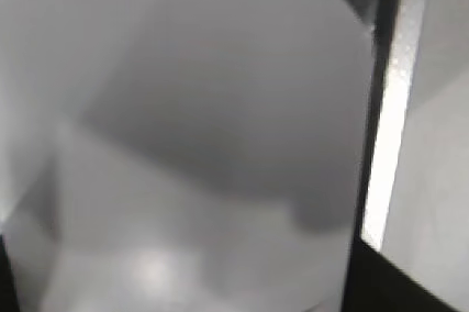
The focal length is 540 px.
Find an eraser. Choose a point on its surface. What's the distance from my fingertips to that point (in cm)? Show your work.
Where the fingertips would meet: pixel (175, 256), depth ≈ 12.1 cm
Eraser: pixel (178, 98), depth ≈ 8.2 cm
Forward = object depth − fingertip depth = 8.2 − 12.1 = -3.9 cm
Right of the fingertips ≈ 0.1 cm
Down from the fingertips ≈ -3.2 cm
Straight-line distance = √(forward² + right² + down²) = √((-3.9)² + 0.1² + (-3.2)²) = 5.0 cm
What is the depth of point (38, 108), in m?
0.084
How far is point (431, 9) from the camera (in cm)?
10.9
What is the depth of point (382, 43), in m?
0.110
